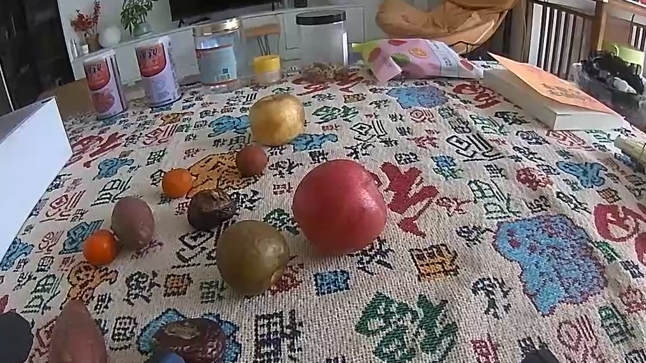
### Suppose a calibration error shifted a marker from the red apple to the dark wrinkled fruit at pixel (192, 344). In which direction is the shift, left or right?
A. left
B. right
A.

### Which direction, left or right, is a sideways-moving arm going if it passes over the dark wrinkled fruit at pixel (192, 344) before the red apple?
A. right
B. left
A.

